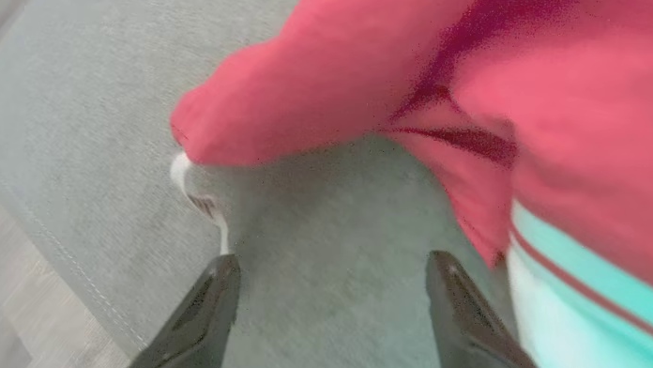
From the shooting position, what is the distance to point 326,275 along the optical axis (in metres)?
0.180

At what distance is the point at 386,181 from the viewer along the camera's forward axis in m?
0.182

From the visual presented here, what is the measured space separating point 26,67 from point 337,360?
1.204 feet

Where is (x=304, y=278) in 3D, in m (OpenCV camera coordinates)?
(-0.009, 0.038, 0.185)

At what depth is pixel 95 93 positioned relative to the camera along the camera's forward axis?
312mm

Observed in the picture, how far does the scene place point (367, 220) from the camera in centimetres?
17.9

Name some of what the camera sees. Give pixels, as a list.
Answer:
- red garment (615, 136)
- small white tag (197, 199)

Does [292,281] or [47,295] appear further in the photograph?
[47,295]

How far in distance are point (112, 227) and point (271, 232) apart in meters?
0.113

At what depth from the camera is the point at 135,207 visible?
253 millimetres

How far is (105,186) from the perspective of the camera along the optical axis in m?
0.273

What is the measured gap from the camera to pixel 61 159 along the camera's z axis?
0.308 m

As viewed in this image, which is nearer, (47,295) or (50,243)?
(50,243)

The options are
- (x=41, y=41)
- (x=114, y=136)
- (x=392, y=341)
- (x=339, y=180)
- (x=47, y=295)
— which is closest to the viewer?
(x=392, y=341)

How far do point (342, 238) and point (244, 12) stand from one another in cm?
15.3

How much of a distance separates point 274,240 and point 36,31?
338 millimetres

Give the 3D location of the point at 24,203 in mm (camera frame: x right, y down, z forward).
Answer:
(-210, 13, 319)

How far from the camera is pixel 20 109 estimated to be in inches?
14.29
